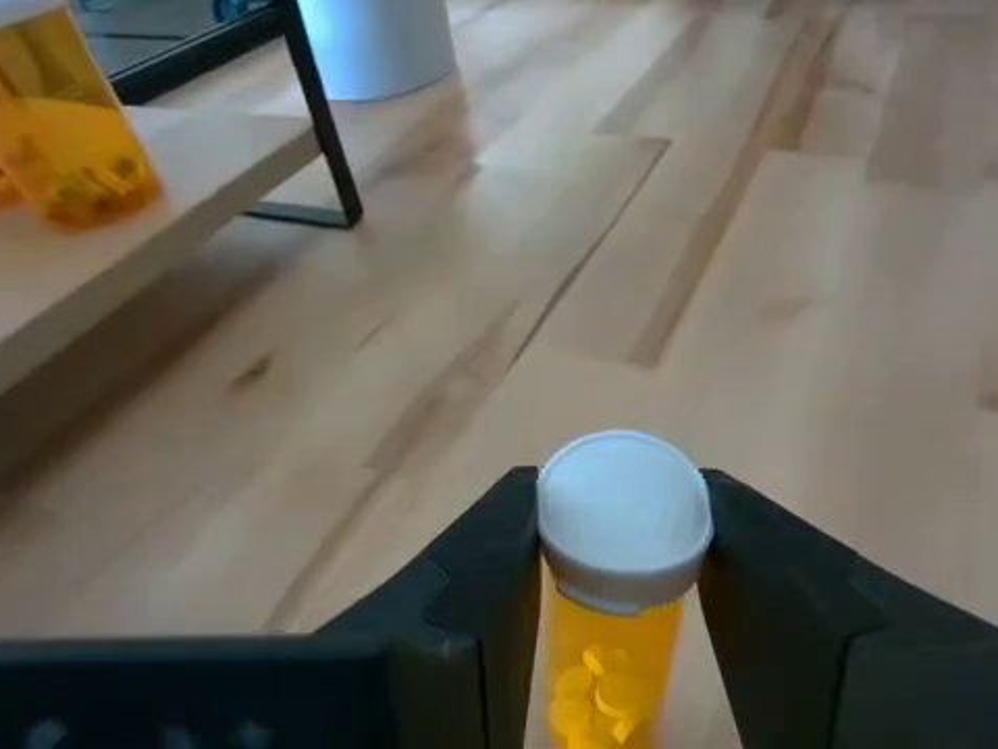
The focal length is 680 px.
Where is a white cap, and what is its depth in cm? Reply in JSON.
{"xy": [622, 489], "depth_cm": 9.2}
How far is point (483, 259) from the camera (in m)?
0.262
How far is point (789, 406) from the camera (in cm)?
19.0
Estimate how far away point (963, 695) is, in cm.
4.3
